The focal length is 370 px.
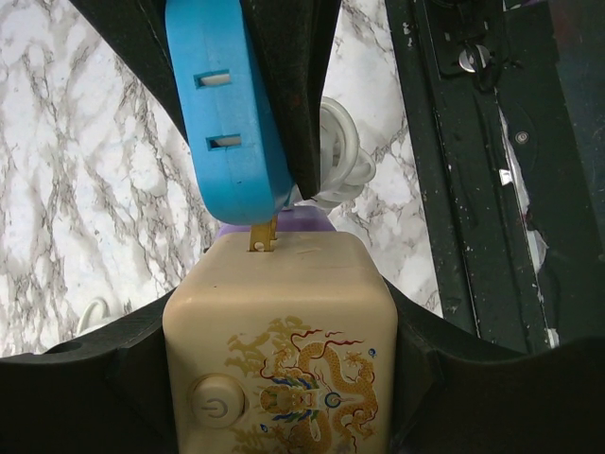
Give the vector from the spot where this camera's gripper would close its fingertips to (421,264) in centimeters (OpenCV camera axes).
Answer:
(12.9, 1.6, 24.4)

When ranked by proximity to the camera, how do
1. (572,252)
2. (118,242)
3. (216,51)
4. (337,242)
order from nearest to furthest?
(216,51)
(337,242)
(572,252)
(118,242)

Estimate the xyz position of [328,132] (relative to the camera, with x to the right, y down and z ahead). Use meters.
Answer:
(0.009, -0.041, 0.154)

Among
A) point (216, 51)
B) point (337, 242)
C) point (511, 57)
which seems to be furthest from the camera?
point (511, 57)

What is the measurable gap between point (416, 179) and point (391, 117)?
0.075 meters

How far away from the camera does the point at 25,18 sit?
21.61 inches

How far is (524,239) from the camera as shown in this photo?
0.371 meters

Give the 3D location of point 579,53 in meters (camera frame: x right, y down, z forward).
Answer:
(0.275, -0.179, 0.369)

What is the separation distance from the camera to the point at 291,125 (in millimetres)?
95

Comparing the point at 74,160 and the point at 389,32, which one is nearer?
the point at 389,32

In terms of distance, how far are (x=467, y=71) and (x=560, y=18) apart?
102mm

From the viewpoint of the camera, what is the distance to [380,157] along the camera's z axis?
1.349 ft

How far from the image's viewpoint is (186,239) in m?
0.460

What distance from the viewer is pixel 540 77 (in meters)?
0.376

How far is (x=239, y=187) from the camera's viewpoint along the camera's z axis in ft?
0.272

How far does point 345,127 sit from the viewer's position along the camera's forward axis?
0.502 feet

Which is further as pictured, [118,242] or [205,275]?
[118,242]

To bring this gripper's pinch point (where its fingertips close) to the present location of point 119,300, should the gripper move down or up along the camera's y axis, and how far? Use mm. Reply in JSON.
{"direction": "down", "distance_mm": 70}

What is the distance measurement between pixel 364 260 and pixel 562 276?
1.139 feet

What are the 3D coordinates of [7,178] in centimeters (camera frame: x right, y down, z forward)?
(-43.8, -7.8, 53.7)

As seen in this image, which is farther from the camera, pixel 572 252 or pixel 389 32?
pixel 389 32

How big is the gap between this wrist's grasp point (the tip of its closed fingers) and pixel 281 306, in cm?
6.4

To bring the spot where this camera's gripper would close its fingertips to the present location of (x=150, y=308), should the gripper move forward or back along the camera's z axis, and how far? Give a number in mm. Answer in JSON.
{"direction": "back", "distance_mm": 47}

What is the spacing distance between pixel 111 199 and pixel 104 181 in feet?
0.090

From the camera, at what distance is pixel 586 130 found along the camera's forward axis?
0.363 meters

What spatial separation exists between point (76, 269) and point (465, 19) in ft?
1.856

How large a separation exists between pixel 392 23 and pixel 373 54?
0.046 meters
